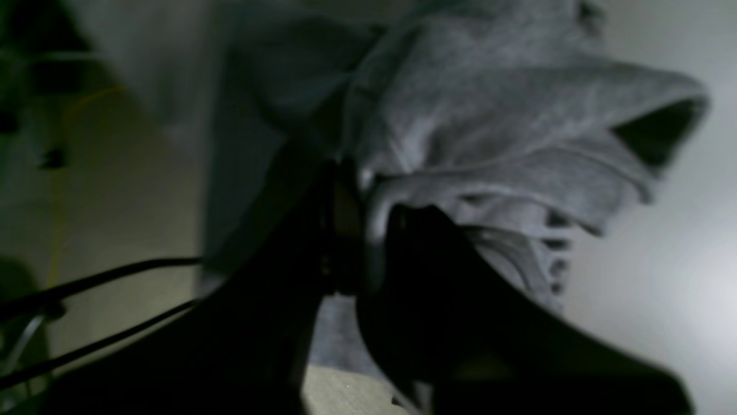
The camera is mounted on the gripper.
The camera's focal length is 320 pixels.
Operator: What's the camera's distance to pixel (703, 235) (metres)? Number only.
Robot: 0.173
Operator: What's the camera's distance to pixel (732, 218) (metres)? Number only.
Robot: 0.171
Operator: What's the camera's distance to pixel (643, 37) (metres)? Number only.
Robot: 0.172
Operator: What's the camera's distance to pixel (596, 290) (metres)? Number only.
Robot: 0.177
